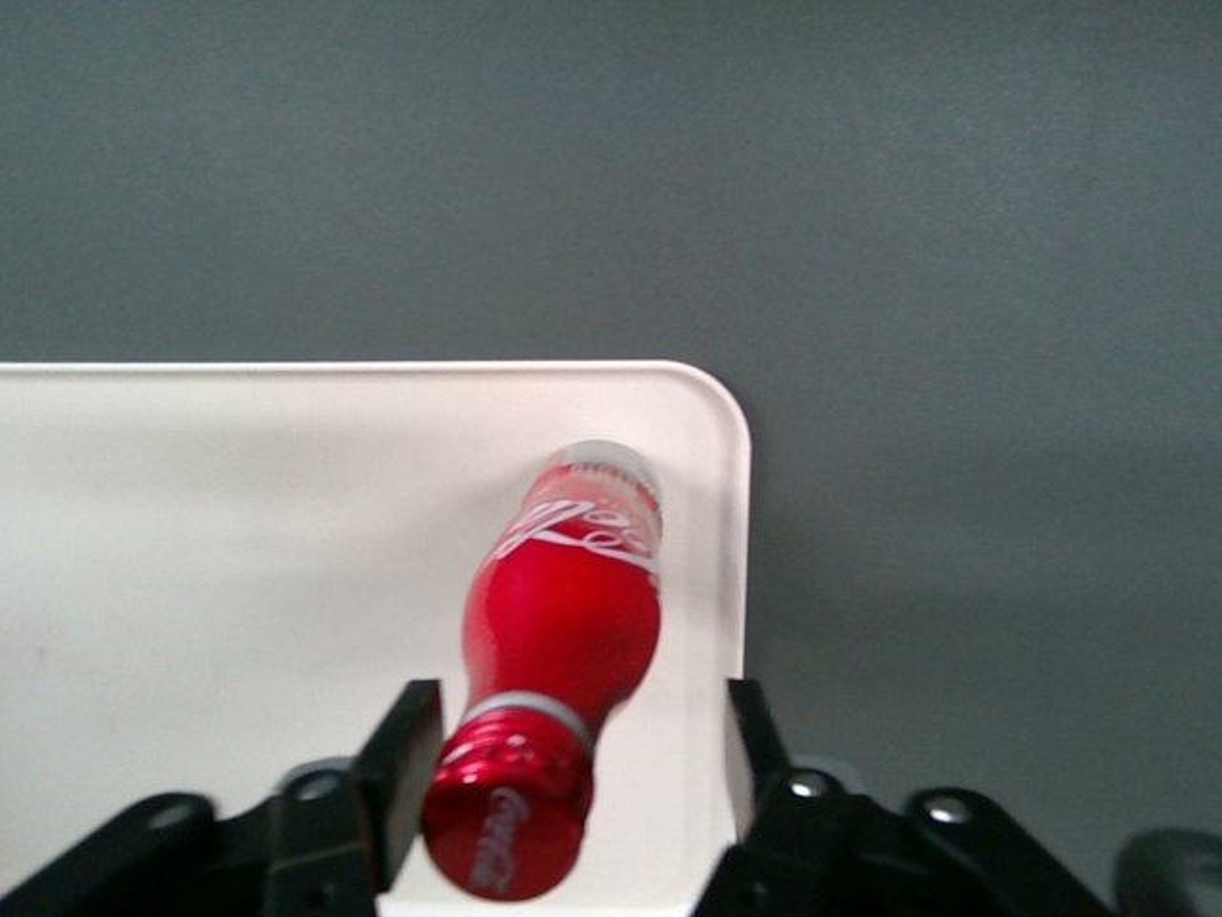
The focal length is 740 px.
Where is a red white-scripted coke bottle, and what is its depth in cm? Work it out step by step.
Pixel: (568, 621)
Endpoints: (462, 651), (622, 704)
Size in the image = sqrt((622 - 462)**2 + (704 - 651)**2) = 169 px
Real size ~ 3.9 cm
Distance from the camera = focal length * real size / size in the image = 740 * 3.9 / 169 = 17.1 cm
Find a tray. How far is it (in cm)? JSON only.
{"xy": [231, 554], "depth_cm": 31.1}
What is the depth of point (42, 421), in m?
0.300
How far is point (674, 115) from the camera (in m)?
0.268
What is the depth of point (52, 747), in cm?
33.4
